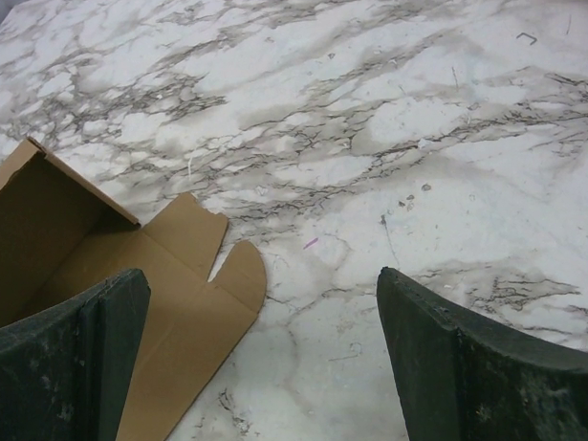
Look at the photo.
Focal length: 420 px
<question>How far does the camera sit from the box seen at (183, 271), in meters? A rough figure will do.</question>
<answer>about 0.31 m</answer>
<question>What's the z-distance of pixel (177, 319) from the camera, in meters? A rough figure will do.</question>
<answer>about 0.29 m</answer>
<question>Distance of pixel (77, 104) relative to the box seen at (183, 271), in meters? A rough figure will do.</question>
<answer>about 0.30 m</answer>
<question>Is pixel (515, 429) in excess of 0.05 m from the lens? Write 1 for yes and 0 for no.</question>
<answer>1</answer>
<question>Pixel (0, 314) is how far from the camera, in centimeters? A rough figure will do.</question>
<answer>about 33 cm</answer>
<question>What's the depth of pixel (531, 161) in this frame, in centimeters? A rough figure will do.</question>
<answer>about 26 cm</answer>
